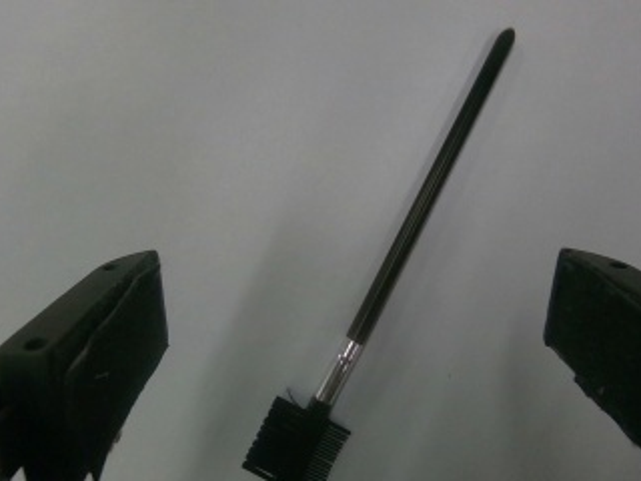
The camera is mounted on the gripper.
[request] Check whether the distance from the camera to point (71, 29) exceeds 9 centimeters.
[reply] Yep
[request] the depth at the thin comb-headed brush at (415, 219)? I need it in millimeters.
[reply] Around 141 millimeters
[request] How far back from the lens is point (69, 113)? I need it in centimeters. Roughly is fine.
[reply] Around 15 centimeters
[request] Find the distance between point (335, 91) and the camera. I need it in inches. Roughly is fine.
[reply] Around 6 inches
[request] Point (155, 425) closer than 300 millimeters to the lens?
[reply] Yep
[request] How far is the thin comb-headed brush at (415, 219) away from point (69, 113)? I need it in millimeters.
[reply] Around 128 millimeters
